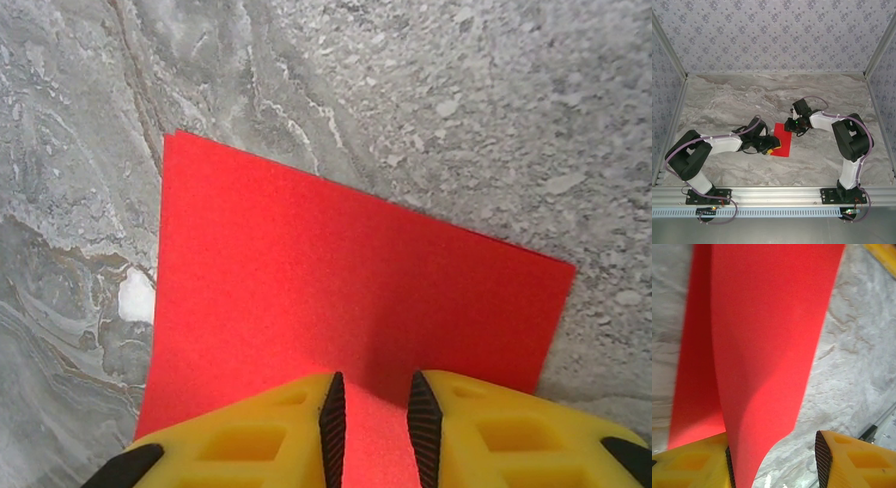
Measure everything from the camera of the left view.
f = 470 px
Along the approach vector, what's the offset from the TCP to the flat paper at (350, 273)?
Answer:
0.011 metres along the approach axis.
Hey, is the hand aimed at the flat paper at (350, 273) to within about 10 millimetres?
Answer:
No
